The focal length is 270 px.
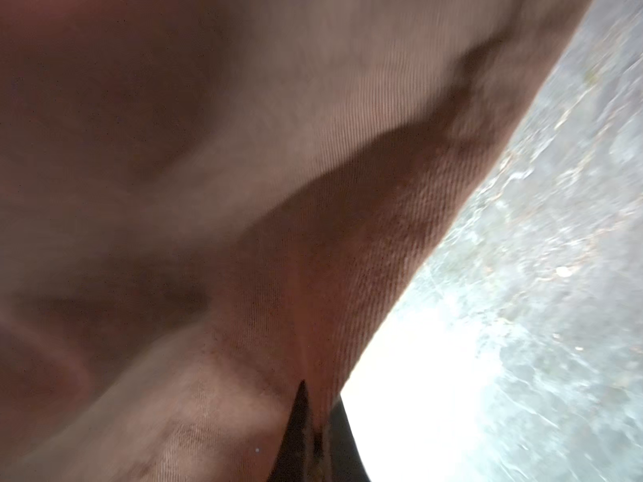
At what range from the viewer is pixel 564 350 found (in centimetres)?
15.0

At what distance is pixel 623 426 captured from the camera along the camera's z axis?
0.497ft

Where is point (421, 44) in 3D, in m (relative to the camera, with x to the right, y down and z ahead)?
(0.050, -0.092, 0.136)

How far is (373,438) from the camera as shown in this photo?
148 mm

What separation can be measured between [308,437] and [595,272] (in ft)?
0.577

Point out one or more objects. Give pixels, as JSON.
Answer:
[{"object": "trousers", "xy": [225, 167]}]

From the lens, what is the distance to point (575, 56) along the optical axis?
0.484 ft

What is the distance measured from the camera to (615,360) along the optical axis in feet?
0.495

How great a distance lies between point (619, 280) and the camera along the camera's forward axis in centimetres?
15.0

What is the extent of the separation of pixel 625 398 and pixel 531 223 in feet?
0.340

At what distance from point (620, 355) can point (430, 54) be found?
183 mm

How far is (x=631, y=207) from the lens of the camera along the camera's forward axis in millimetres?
150

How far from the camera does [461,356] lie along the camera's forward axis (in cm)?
14.9

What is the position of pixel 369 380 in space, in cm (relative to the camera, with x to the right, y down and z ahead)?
(2.6, 7.1, 14.8)

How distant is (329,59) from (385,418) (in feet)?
0.578
